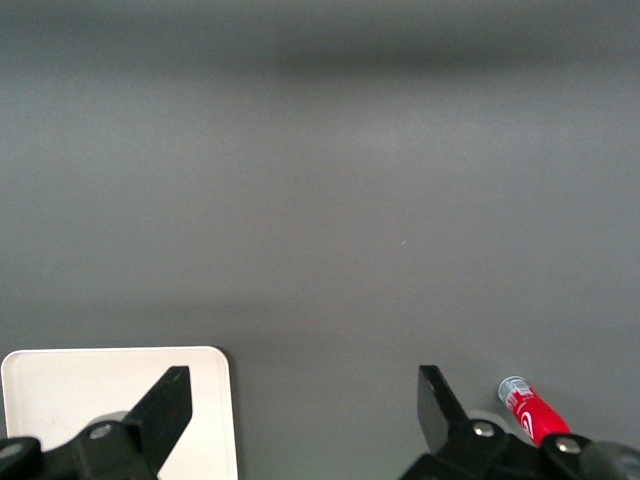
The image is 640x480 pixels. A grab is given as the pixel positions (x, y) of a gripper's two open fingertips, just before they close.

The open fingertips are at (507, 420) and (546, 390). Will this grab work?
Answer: No

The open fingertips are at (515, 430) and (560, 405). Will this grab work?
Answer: Yes

